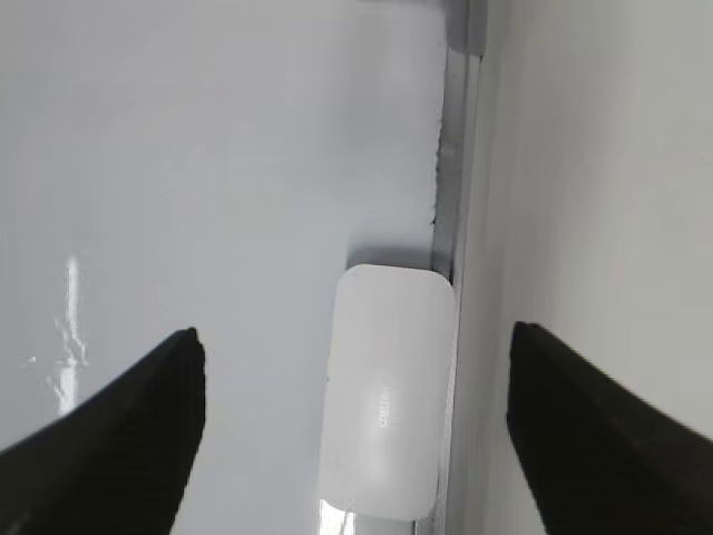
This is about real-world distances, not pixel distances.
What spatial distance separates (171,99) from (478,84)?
171 millimetres

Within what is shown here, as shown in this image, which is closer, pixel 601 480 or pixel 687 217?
pixel 601 480

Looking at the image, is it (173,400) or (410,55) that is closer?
(173,400)

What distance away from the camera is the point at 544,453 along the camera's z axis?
10.3cm

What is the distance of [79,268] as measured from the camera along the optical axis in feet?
1.06

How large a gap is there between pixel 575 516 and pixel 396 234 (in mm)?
218

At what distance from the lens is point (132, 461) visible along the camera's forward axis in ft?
0.27

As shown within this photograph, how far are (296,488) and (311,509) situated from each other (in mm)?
15

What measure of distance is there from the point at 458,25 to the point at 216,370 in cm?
23.5

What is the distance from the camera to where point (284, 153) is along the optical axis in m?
0.31

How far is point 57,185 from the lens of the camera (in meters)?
0.32

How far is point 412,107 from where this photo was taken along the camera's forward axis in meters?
0.30

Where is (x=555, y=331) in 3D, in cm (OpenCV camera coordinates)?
(10.9, 4.7, 30.4)

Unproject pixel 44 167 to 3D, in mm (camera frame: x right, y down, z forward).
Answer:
(-183, -46, 320)

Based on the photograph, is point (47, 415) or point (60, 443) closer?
point (60, 443)

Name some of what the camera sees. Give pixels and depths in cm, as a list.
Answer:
- eraser [384, 390]: 30.5 cm

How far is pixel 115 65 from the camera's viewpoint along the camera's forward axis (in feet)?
1.02

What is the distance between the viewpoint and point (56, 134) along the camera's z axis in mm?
318
